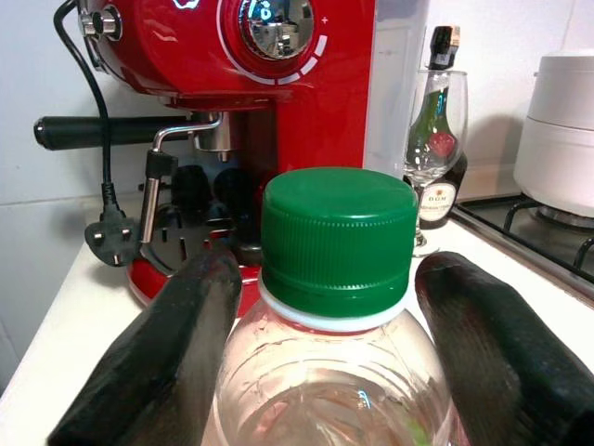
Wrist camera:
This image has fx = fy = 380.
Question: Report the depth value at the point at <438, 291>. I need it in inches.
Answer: 3.2

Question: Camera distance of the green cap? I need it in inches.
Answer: 2.5

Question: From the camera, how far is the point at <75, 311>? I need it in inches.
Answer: 12.8

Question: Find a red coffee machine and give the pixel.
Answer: <251, 84>

